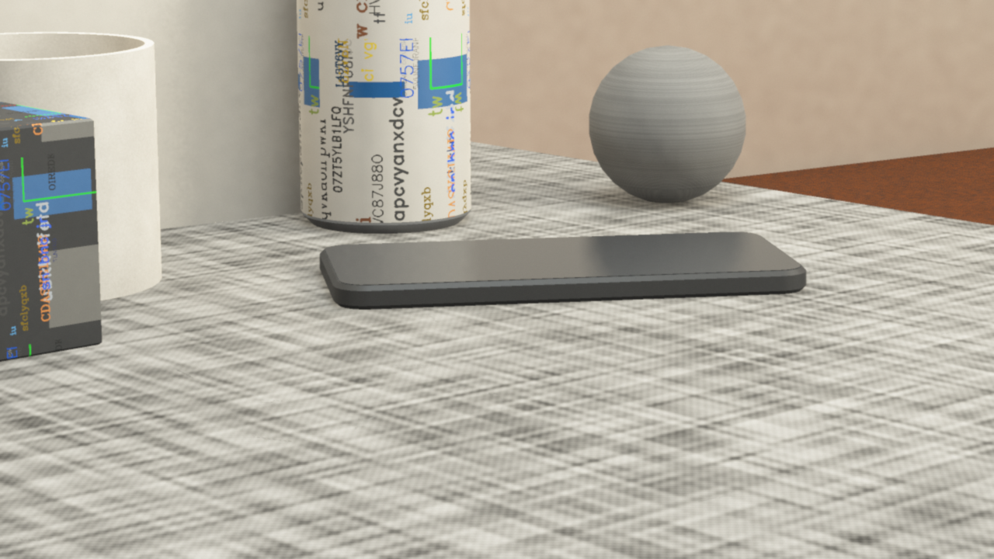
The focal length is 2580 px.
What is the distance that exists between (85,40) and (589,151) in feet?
13.322

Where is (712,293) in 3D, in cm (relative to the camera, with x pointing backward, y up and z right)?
(-85.8, -0.5, 7.2)

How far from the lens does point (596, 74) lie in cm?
494.1

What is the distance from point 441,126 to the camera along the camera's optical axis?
38.40 inches

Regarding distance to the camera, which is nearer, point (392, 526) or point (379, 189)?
point (392, 526)

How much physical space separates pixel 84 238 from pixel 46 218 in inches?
0.58

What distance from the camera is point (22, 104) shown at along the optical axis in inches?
32.95

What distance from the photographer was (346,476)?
646 millimetres

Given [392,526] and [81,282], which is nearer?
[392,526]

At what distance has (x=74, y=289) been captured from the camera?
2.575 ft

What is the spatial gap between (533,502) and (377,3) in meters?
0.374

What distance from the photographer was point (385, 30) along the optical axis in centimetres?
96.0

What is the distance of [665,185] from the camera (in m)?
1.020

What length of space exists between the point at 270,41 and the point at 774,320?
276 millimetres

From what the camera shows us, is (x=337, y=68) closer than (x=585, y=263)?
No

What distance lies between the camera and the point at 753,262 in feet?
2.873

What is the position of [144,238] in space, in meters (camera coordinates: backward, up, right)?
(-0.875, 0.014, -0.119)
